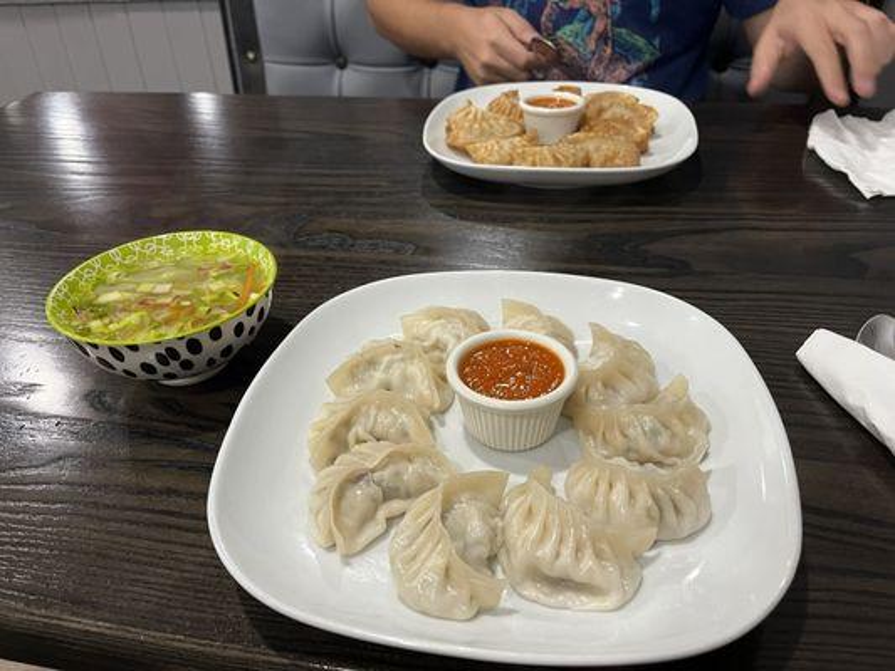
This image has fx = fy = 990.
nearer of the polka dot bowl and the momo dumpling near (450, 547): The momo dumpling
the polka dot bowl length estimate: 11.9 cm
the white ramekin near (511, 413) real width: 6.1 cm
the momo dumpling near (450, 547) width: 5.4 cm
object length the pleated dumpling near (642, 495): 7.0 cm
